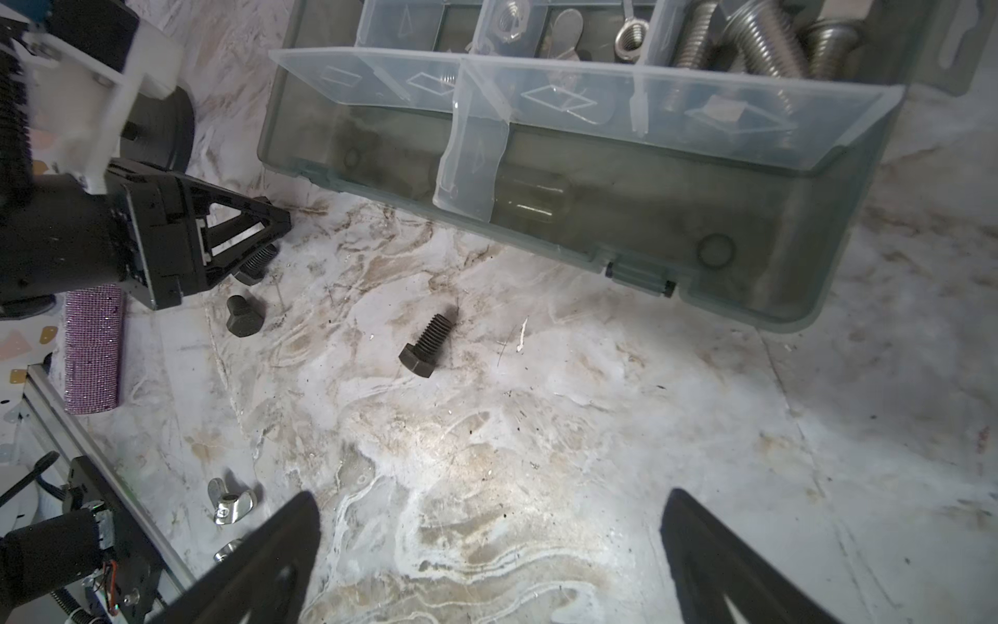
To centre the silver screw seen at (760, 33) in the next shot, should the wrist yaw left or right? right
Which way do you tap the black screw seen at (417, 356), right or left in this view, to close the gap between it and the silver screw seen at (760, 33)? right
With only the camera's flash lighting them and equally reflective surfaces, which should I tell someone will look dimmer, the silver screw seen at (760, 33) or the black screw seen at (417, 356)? the black screw
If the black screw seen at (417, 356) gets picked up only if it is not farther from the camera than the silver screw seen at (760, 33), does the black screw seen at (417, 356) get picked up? no
